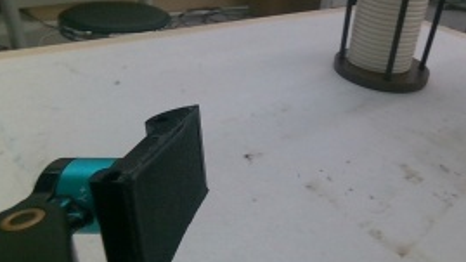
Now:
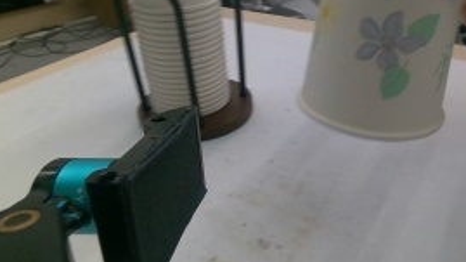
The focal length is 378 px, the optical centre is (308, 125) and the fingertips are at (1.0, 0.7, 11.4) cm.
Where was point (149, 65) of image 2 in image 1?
[364, 21]
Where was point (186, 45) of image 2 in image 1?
[404, 10]
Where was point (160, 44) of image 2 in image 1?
[382, 4]
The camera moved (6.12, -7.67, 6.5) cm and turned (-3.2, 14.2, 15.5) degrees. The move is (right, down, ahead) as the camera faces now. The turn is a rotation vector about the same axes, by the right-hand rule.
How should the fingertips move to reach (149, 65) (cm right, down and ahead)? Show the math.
Same point in image 1: (364, 21)
Lens distortion: small
With the camera's turn undone = (364, 21) rotated by (3.2, -14.2, -15.5) degrees = (238, -1)
Shift in x = 238 - 149 = 89 px
Pixels from centre = 238 - 308 = -70 px
Depth = (focal length * move right - pixels from centre * move ahead) / shift = (378 * 6.12 - (-70) * 6.5) / 89 = (2313.36 - (-455)) / 89 = 2768.36 / 89 = 31.1 cm
Right of the camera = (x - centre x) * depth / focal length = (149 - 308) * 31.1 / 378 = -13.1 cm
Down from the camera = (y - centre y) * depth / focal length = (65 - 125) * 31.1 / 378 = -4.9 cm
From the fingertips = (right, down, depth) - fingertips = (-13.1, -4.9, 31.1) - (1.0, 0.7, 11.4) = (-14.1, -5.6, 19.7) cm
Between the fingers? no
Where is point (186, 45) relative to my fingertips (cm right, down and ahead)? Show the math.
Same point in image 1: (404, 10)
Lens distortion: small
With the camera's turn undone = (404, 10) rotated by (3.2, -14.2, -15.5) degrees = (274, -20)
Shift in x = 274 - 186 = 88 px
Pixels from centre = 274 - 308 = -34 px
Depth = (focal length * move right - pixels from centre * move ahead) / shift = (378 * 6.12 - (-34) * 6.5) / 88 = (2313.36 - (-221)) / 88 = 2534.36 / 88 = 28.8 cm
Right of the camera = (x - centre x) * depth / focal length = (186 - 308) * 28.8 / 378 = -9.3 cm
Down from the camera = (y - centre y) * depth / focal length = (45 - 125) * 28.8 / 378 = -6.1 cm
From the fingertips = (right, down, depth) - fingertips = (-9.3, -6.1, 28.8) - (1.0, 0.7, 11.4) = (-10.3, -6.8, 17.4) cm
Between the fingers? no
